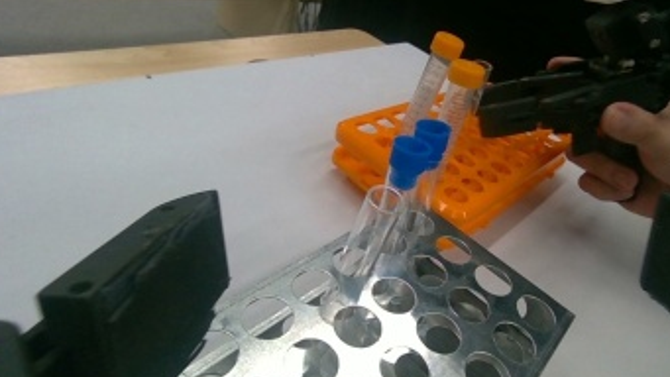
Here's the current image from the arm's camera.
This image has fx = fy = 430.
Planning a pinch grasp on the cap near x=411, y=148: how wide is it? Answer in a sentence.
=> To fit around the cap near x=411, y=148, the fingers should spread 0.6 inches.
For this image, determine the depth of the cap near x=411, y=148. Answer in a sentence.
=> In camera coordinates, the cap near x=411, y=148 has a depth of 7.1 inches.
